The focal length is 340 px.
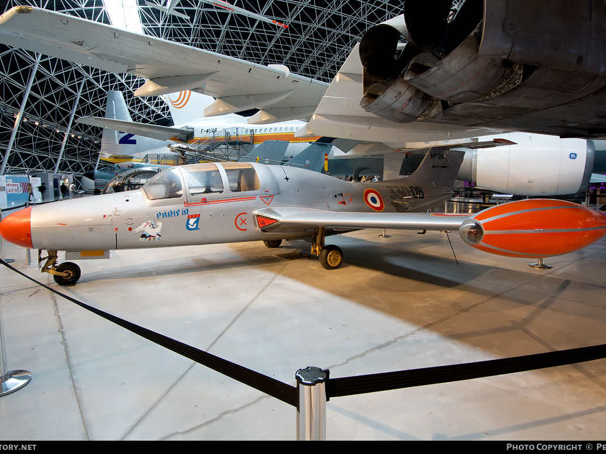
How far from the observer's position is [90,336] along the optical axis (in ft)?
12.6

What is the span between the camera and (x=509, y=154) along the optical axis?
10.3m

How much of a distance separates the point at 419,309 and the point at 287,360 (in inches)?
84.9

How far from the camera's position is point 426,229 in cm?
450

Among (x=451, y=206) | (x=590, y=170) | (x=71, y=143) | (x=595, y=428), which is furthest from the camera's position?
(x=71, y=143)

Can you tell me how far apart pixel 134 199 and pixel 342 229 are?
3.91 m

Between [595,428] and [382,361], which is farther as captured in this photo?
[382,361]

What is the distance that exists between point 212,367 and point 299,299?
11.3ft

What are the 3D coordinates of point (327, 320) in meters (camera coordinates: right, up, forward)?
(0.30, -1.14, 4.18)

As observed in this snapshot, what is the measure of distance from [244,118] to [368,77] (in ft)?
95.1

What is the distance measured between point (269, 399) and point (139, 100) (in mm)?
60336

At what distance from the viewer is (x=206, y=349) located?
3477mm

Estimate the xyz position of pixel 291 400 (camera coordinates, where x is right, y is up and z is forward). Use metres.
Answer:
(-0.04, -0.66, 1.30)

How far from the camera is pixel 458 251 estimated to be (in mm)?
8265

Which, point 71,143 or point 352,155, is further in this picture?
point 71,143

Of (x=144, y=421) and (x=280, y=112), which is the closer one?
(x=144, y=421)

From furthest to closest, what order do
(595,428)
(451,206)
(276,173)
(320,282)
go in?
(451,206) > (276,173) > (320,282) > (595,428)

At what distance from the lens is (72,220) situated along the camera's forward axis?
5.34 metres

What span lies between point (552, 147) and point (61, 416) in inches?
469

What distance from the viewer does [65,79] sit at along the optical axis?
41166mm

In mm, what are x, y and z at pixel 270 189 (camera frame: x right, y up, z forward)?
(-640, 755, 6889)

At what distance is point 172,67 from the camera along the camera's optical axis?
714cm

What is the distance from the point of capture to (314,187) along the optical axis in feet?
24.5
